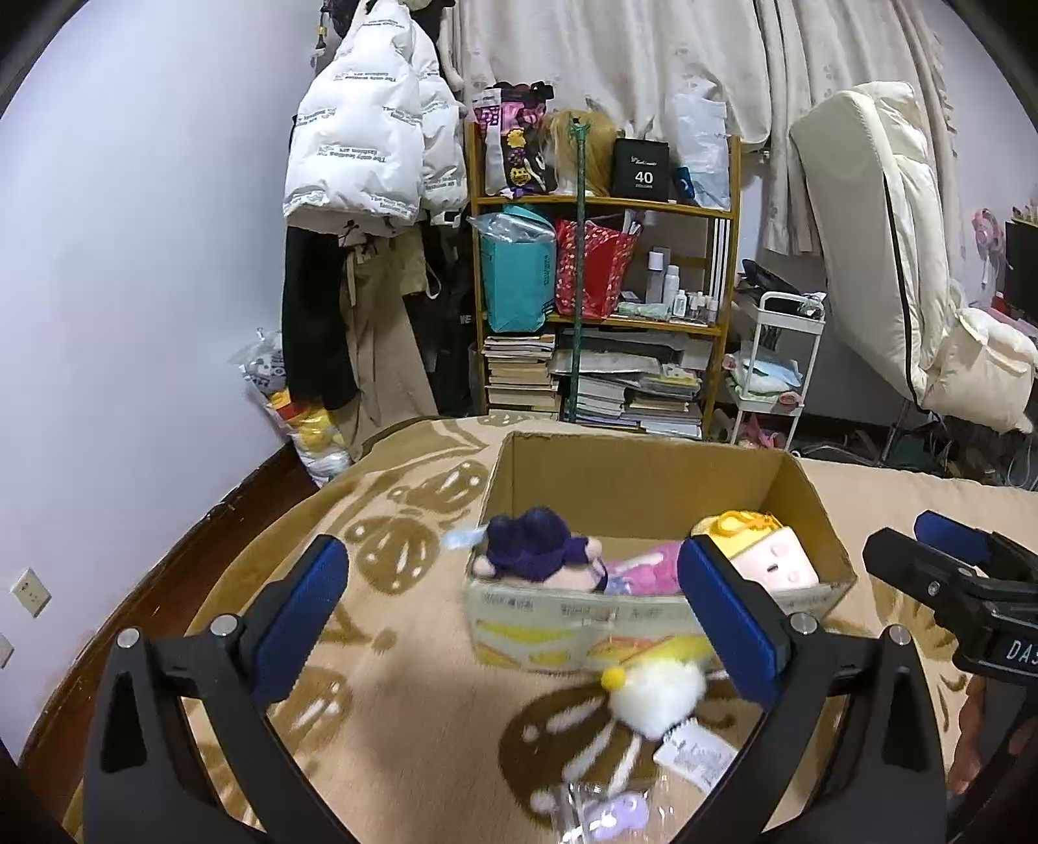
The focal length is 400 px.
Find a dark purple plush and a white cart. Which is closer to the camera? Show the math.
Dark purple plush: pixel (531, 546), depth ≈ 18.8 cm
White cart: pixel (747, 402), depth ≈ 88.5 cm
Depths: 18.8 < 88.5
Closer: dark purple plush
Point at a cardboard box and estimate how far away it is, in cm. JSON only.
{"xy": [636, 493], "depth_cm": 32.1}
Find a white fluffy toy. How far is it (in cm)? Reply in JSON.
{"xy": [654, 696], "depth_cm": 18.6}
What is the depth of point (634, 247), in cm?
95.2
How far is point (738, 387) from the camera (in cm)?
90.1
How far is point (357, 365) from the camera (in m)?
1.008
